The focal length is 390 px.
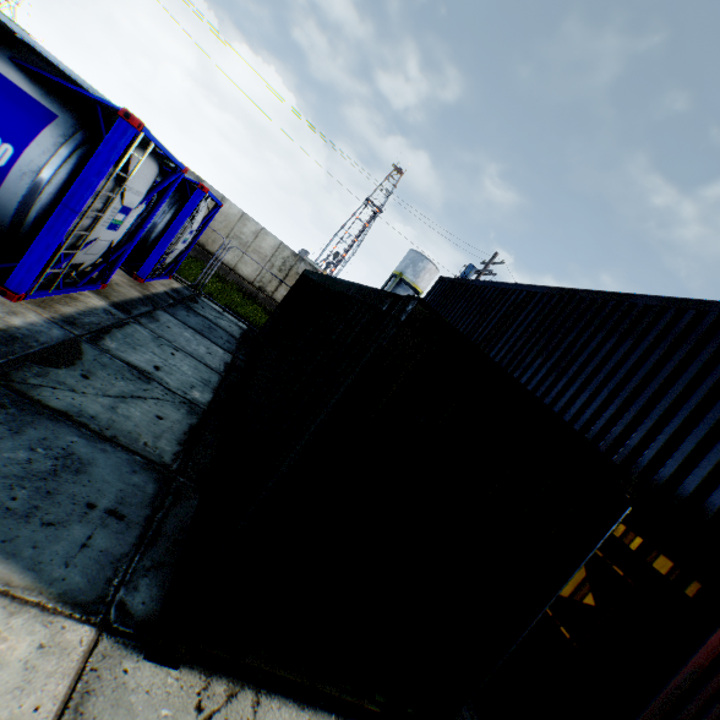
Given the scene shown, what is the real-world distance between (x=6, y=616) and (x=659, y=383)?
7.13 metres

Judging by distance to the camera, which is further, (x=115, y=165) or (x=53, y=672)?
(x=115, y=165)

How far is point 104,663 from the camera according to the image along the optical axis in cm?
249

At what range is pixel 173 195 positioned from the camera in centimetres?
1023

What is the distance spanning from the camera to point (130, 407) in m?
5.13

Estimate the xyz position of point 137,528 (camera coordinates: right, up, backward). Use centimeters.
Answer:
(-198, -150, -355)

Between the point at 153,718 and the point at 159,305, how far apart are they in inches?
353

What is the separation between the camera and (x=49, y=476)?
3.42m

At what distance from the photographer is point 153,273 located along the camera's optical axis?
11334 millimetres

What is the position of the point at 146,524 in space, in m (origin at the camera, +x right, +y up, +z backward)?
(-1.96, -1.51, -3.64)

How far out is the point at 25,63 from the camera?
17.1 feet

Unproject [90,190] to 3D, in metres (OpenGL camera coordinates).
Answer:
(-3.61, 2.28, -5.35)

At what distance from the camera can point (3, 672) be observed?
2.15 m

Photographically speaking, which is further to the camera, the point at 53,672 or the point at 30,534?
the point at 30,534

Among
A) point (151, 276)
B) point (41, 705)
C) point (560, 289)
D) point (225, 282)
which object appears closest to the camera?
point (41, 705)

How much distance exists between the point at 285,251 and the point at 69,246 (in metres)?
16.5

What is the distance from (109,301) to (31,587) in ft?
21.2

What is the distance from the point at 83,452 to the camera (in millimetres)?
3922

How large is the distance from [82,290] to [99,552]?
595cm

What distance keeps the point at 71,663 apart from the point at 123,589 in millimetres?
603

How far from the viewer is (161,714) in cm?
244

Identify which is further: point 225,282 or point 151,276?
point 225,282

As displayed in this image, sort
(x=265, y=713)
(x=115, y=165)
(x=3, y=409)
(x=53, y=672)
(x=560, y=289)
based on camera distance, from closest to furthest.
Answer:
(x=53, y=672) < (x=265, y=713) < (x=3, y=409) < (x=115, y=165) < (x=560, y=289)
